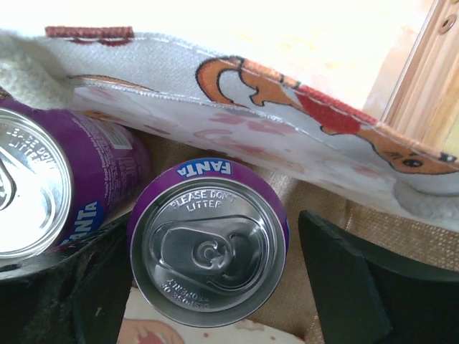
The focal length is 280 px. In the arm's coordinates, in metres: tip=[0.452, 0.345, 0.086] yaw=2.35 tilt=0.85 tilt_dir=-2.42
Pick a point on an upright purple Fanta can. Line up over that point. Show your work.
Upright purple Fanta can: at (209, 251)
Where the gripper would land: (222, 212)
Error right in the picture ≈ -0.008 m
Error up in the picture ≈ -0.005 m
Picture right, in the arm's axes = (cos(yaw), sin(yaw)) = (cos(2.35), sin(2.35)) = (-0.703, 0.711)
Picture up, in the arm's axes = (-sin(yaw), cos(yaw)) = (-0.711, -0.703)
Move = error right × picture right + error up × picture up = -0.008 × (-0.703, 0.711) + (-0.005) × (-0.711, -0.703) = (0.009, -0.002) m
New position = tip + move = (0.452, 0.345) + (0.009, -0.002) = (0.461, 0.343) m
Distance to move = √(0.009² + (-0.002)²) = 0.009 m
Lined up before moving (within 0.02 m)? 0.009 < 0.02, so yes
